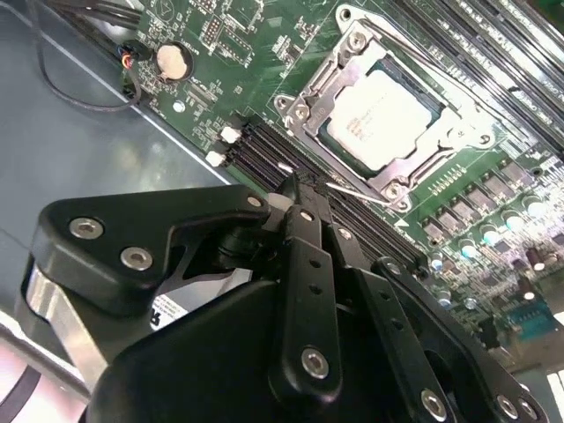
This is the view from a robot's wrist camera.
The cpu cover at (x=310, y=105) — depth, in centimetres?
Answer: about 19 centimetres
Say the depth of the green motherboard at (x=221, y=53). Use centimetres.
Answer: about 20 centimetres
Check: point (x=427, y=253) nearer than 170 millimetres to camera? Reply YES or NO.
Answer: NO
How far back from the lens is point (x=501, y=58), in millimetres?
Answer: about 157 millimetres
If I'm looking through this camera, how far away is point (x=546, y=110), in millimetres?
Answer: about 161 millimetres
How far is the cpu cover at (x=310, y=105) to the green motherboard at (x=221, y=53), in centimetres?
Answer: about 6 centimetres
